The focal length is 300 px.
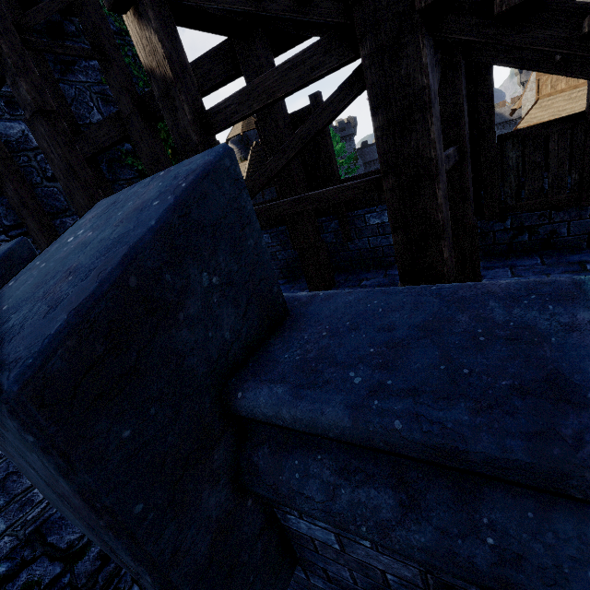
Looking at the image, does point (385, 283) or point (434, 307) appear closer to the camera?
point (434, 307)

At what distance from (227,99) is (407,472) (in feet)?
9.76

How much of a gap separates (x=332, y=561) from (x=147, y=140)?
6.01m

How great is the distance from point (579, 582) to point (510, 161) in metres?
4.07

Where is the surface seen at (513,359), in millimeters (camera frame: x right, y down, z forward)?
(727, 216, 979)

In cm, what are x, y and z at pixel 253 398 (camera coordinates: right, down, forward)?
(-17, 43, 123)

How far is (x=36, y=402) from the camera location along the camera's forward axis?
0.78 meters

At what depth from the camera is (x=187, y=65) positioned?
2719 millimetres

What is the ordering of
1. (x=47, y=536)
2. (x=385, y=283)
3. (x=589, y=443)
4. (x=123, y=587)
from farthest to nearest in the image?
(x=123, y=587), (x=47, y=536), (x=385, y=283), (x=589, y=443)

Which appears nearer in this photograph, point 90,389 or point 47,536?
point 90,389

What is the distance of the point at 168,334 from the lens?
111 centimetres

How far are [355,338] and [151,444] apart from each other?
0.91 metres

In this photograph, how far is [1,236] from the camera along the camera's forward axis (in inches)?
215

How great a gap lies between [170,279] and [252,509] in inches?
46.4

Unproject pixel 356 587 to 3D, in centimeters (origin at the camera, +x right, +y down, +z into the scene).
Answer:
(32, 152, 154)

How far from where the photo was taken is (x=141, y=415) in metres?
1.01

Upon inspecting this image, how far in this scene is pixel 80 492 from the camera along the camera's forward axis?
0.88 meters

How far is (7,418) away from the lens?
777 millimetres

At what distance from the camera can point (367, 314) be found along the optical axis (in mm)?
1527

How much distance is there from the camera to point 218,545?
1260mm

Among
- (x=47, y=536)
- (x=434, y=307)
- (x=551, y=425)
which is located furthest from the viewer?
(x=47, y=536)

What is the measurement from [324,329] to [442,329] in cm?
55

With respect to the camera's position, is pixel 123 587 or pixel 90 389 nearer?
pixel 90 389
